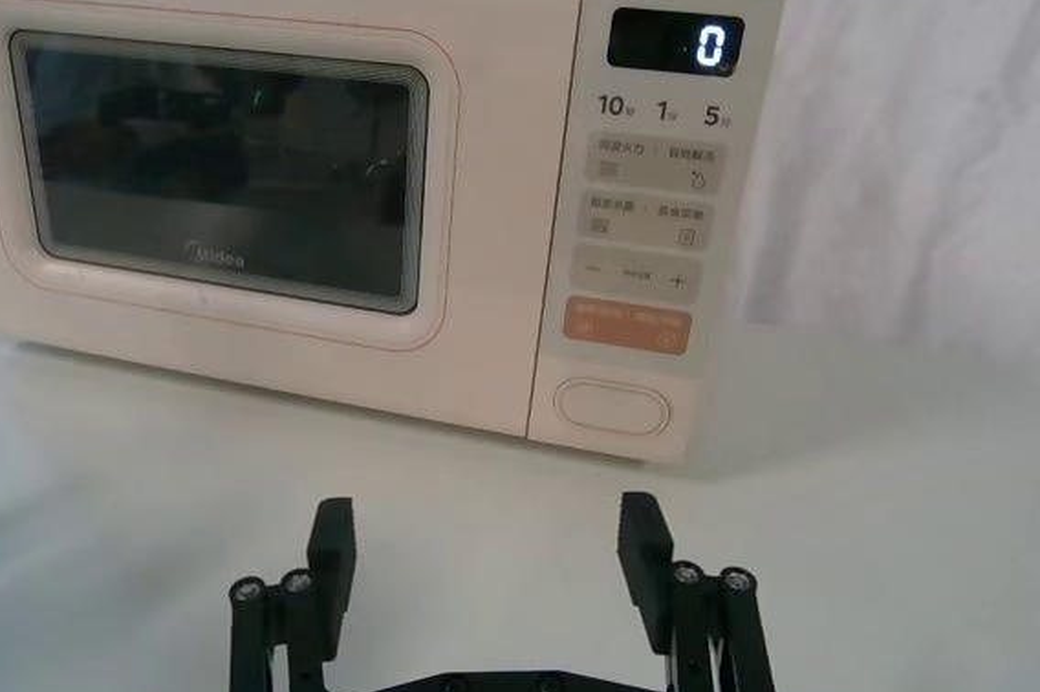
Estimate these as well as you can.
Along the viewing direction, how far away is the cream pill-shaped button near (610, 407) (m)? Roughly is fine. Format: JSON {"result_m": 0.36}
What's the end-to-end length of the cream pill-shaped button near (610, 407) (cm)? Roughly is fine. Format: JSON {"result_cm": 6}
